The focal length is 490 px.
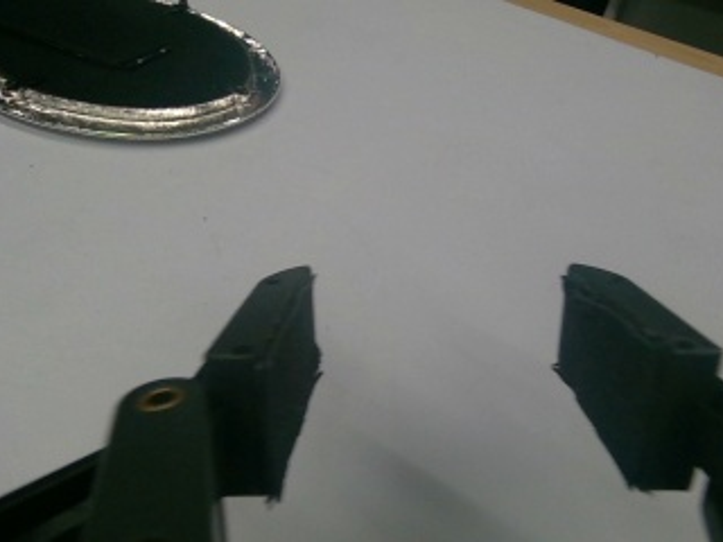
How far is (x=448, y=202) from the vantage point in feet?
0.69

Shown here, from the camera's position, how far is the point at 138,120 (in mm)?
222

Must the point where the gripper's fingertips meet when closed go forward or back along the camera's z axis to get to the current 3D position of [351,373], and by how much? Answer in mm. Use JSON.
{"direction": "forward", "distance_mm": 40}

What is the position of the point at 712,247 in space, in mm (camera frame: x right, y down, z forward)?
(154, -10, 204)

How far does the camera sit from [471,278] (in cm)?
18.1

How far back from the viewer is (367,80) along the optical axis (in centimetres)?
27.1

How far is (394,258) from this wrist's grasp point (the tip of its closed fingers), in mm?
74

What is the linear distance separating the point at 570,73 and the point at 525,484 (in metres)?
0.27

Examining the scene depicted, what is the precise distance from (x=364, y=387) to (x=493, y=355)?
4.4 centimetres

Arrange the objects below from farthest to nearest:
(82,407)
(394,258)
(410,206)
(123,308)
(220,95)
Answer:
(220,95)
(410,206)
(394,258)
(123,308)
(82,407)

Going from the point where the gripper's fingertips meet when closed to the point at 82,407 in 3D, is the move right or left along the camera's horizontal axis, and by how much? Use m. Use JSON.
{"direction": "left", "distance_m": 0.093}

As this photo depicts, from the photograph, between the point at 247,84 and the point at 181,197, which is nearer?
the point at 181,197

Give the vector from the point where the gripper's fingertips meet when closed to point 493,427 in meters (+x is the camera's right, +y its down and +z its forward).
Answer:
(0.022, 0.040, 0.032)

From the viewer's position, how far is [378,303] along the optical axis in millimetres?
170

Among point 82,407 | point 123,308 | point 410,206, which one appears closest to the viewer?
point 82,407

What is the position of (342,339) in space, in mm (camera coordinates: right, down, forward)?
(-6, 22, 159)

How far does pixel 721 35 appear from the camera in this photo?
129.9 centimetres

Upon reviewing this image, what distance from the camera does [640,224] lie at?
20.9cm

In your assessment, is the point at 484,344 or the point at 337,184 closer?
the point at 484,344

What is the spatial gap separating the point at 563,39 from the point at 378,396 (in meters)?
0.31

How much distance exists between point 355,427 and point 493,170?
14.1 cm

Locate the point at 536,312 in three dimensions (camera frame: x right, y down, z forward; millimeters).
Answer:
(63, 15, 173)

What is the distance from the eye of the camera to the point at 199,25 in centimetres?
27.9

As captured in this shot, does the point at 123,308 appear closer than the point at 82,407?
No

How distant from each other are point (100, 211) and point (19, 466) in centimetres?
9.5

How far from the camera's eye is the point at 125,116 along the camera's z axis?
22.1 centimetres

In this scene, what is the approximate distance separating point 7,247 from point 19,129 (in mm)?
73
